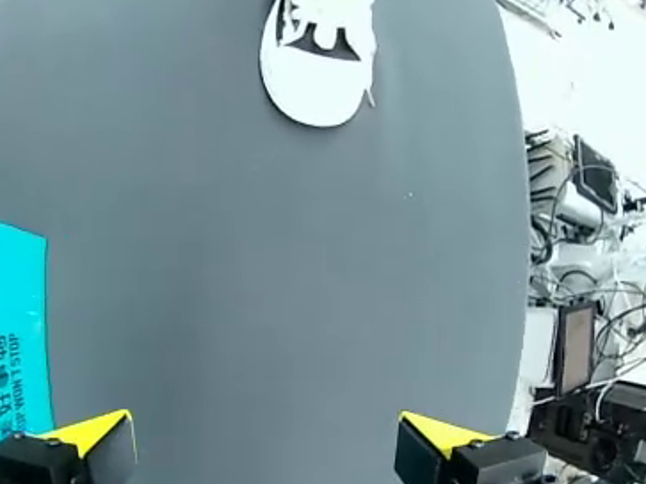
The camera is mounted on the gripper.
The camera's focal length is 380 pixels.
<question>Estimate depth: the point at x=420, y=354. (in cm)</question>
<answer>approx. 33.8 centimeters</answer>
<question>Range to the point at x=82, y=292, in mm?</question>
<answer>approx. 275 millimeters</answer>
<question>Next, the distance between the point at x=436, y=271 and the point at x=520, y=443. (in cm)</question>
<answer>approx. 28.6 centimeters</answer>
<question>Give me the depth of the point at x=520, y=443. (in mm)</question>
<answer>approx. 72 millimeters</answer>
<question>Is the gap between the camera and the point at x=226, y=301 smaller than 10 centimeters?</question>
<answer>no</answer>
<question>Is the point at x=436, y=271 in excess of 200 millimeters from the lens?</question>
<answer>yes</answer>
